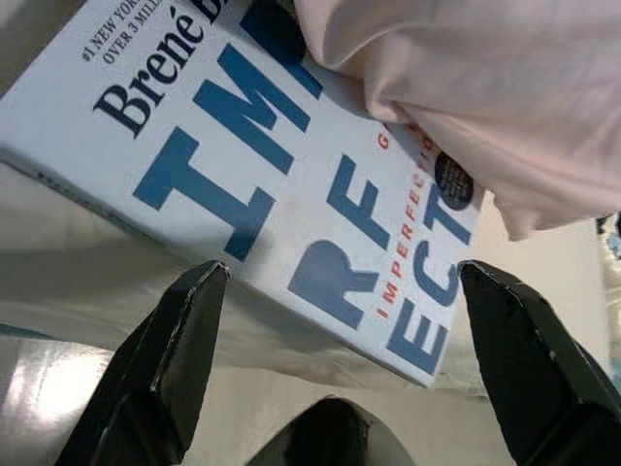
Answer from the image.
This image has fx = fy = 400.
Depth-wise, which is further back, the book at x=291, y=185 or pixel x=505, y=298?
the book at x=291, y=185
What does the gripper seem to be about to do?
Possibly pick up a book
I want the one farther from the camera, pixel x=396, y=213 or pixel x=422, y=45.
pixel x=396, y=213
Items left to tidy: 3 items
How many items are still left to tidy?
There are 3 items left to tidy.
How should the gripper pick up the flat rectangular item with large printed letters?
Grip it firmly by its edges so that the cover doesn't get bent or scratched.
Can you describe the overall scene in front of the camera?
A white book with big blue letters lies at an angle on a pale surface, with pale pink fabric draped over its upper right part. Dark gripper fingers reach in from the bottom of the view.
